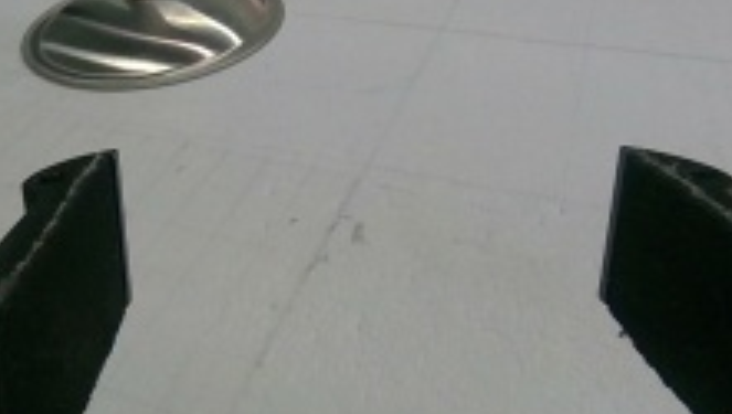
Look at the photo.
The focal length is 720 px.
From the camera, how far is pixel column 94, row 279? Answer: ~8.7 cm
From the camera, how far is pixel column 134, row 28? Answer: ~37.2 cm
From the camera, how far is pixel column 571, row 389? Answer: ~21.0 cm
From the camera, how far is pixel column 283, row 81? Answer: ~34.3 cm
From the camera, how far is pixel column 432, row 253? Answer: ~25.2 cm
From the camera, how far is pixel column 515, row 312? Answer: ~23.1 cm
